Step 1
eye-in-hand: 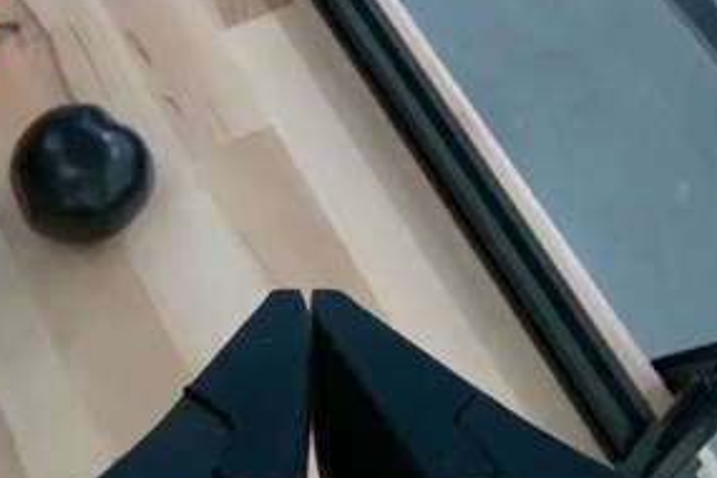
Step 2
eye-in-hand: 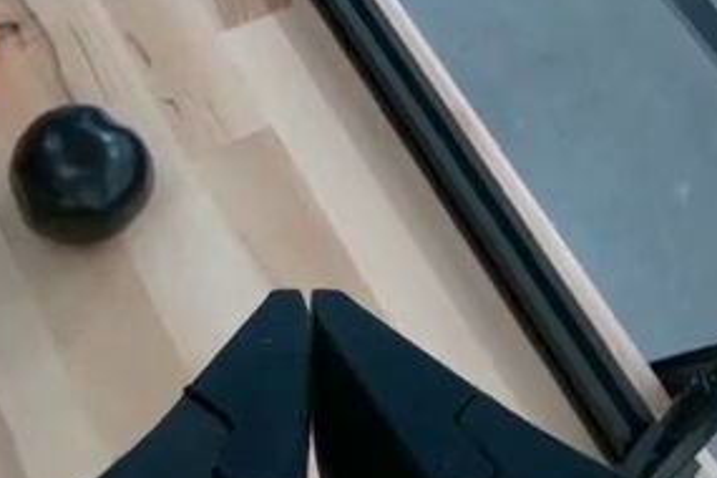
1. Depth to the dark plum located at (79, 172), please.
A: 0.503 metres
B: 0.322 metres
B: 0.322 metres
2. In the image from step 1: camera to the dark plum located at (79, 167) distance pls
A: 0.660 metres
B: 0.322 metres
B: 0.322 metres
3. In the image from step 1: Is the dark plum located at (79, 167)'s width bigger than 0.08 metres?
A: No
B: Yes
A: No
